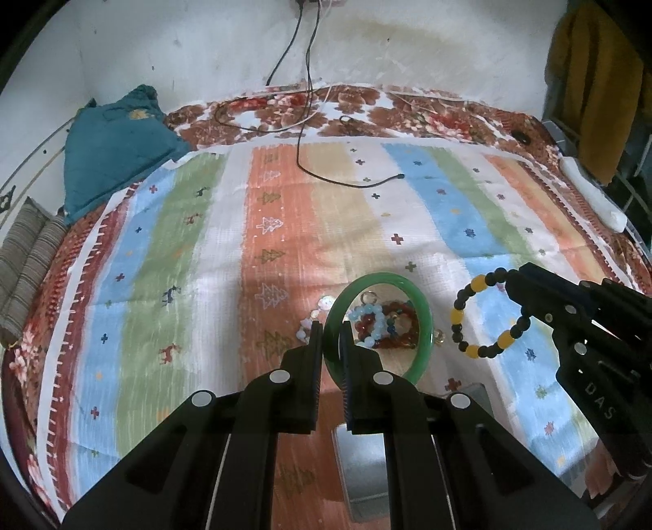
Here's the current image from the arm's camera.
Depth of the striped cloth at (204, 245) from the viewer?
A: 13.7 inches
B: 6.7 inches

A: 13.7 inches

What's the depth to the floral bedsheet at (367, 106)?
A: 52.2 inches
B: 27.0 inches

B: 27.0 inches

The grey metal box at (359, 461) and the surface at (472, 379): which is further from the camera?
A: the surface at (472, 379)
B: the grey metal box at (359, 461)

A: the surface at (472, 379)

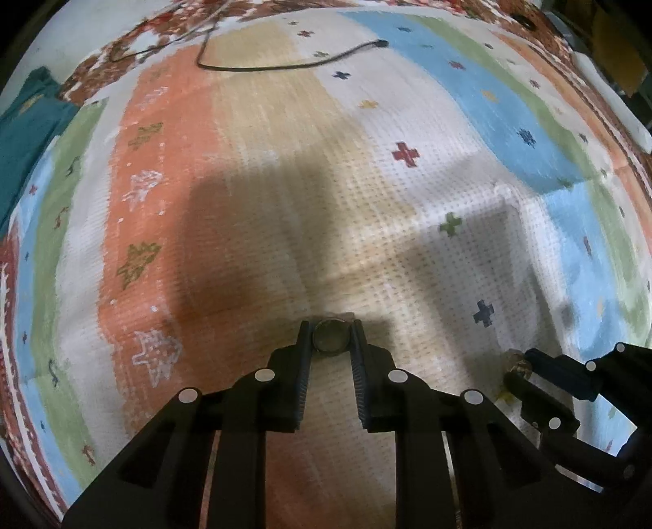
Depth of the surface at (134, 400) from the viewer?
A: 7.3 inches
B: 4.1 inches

B: 4.1 inches

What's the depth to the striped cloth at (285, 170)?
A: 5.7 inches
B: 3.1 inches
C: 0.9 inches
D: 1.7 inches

A: 5.7 inches

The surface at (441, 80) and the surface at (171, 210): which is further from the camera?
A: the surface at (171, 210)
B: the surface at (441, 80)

B: the surface at (441, 80)

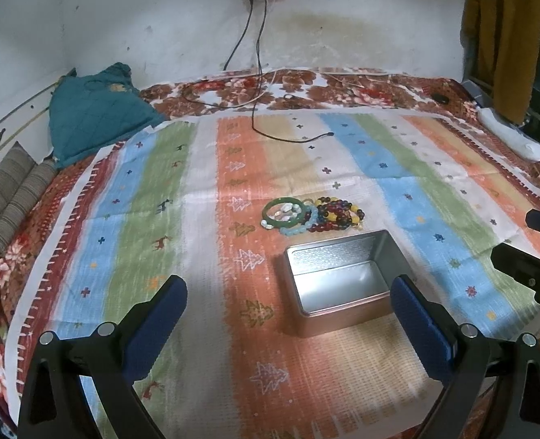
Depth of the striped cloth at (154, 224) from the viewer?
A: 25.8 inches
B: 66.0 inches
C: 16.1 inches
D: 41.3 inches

C: 16.1 inches

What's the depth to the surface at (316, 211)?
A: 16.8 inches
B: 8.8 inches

A: 16.8 inches

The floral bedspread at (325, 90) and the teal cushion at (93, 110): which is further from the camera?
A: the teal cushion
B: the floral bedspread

B: the floral bedspread

